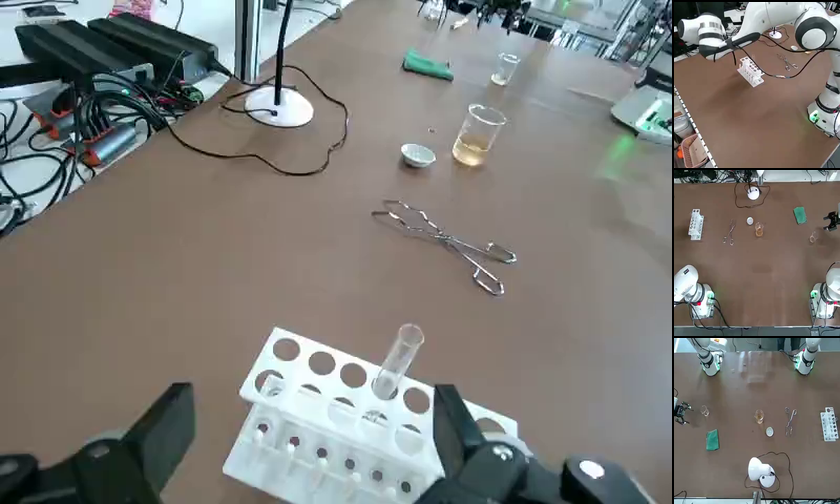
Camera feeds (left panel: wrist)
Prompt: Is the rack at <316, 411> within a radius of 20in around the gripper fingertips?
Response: Yes.

